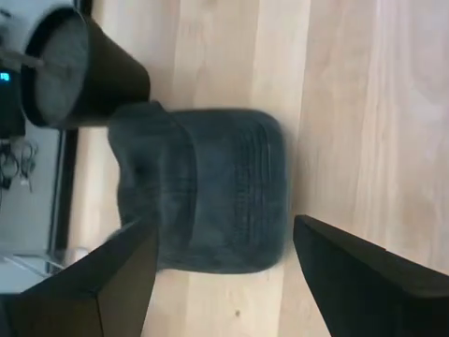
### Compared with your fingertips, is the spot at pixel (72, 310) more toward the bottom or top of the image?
Bottom.

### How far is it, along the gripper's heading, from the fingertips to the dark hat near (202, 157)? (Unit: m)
0.149

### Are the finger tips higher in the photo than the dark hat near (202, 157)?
No.

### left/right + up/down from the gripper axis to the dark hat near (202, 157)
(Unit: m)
0.004 left / 0.022 down

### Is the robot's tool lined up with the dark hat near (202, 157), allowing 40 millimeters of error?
Yes.

